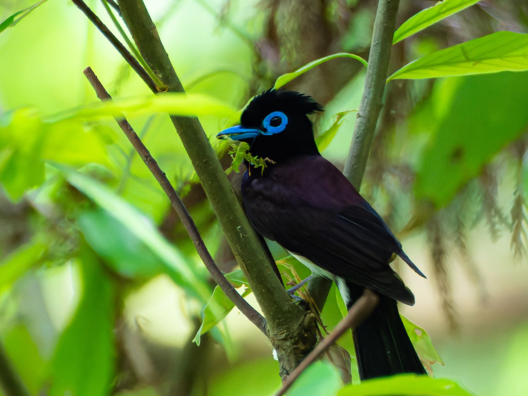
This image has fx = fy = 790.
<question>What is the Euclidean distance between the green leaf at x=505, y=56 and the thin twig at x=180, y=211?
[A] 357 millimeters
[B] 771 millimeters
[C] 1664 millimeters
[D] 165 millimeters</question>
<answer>D</answer>
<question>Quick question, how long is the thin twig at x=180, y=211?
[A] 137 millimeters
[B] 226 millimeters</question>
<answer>A</answer>
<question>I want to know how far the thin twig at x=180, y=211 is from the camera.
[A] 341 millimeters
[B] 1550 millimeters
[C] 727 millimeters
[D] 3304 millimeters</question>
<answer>A</answer>
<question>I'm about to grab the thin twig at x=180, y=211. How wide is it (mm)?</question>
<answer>5 millimeters</answer>
